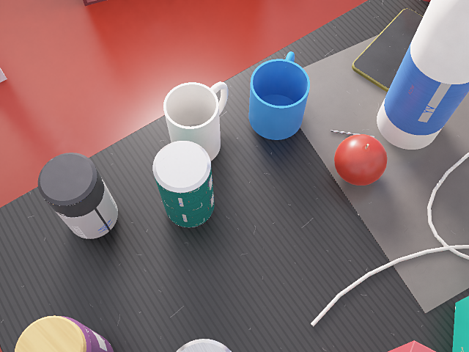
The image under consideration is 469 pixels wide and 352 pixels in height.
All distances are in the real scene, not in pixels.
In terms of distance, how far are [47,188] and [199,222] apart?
0.19m

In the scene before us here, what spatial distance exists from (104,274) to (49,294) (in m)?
0.07

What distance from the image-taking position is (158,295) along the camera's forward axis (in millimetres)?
626

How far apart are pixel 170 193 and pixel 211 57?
1.28 meters

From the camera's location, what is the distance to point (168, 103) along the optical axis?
644mm

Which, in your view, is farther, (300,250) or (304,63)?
(304,63)

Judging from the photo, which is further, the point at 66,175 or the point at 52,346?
the point at 66,175

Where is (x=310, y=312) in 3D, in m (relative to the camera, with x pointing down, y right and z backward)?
(0.167, 0.093, -0.618)

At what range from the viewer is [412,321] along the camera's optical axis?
0.61 meters

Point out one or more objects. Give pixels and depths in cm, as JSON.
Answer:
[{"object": "phone", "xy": [388, 50], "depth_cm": 78.0}]

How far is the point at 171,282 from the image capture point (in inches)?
24.94

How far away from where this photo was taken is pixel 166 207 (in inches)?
24.60

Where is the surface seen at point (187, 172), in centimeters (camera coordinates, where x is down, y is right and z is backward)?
(-0.4, -5.2, -56.4)

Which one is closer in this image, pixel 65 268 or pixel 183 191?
pixel 183 191

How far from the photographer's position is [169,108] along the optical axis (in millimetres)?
654

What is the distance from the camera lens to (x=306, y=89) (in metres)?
0.67

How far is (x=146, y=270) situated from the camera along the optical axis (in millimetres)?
640

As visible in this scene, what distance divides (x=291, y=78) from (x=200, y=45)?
115.5 cm
